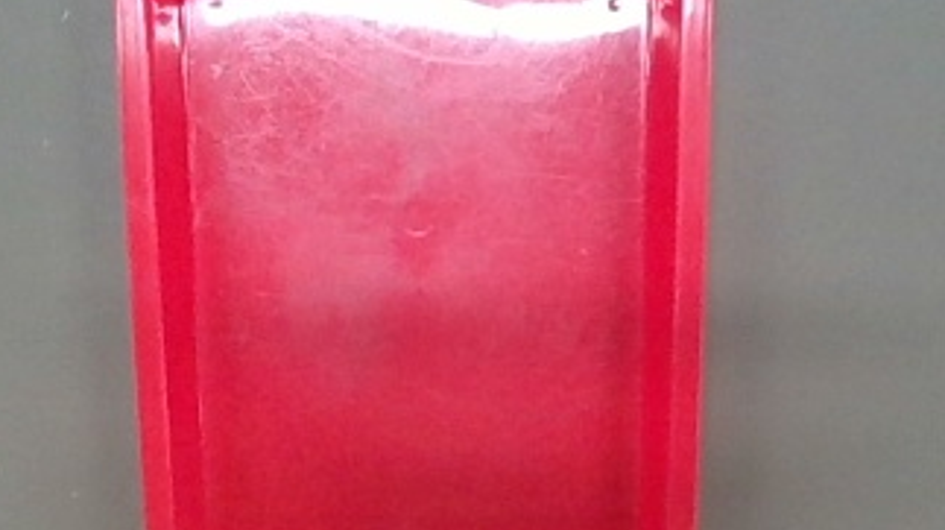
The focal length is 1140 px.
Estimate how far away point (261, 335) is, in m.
0.557
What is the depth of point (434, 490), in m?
0.569
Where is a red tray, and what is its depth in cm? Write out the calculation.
Location: (419, 130)
Opposite edges: (133, 266), (703, 266)
Size in pixels = 703 − 133 = 570 px
Physical size ≈ 26.4 cm
Depth = focal length × physical size ÷ size in pixels = 1140 × 26.4 ÷ 570 = 52.8 cm
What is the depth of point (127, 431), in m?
0.570
